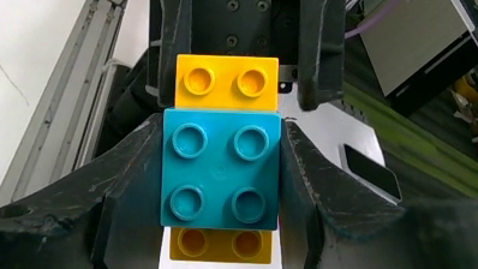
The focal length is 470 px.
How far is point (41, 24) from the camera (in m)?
0.64
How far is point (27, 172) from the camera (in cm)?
48.8
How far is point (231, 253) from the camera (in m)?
0.14
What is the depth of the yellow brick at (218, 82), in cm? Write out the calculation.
True span ≈ 3.1 cm
Opposite edges: (177, 80), (277, 85)
Span in the image = √((277 − 177)² + (85 − 80)²) = 100 px
Distance = focal length × true span ÷ span in the image = 470 × 3.1 ÷ 100 = 14.6 cm
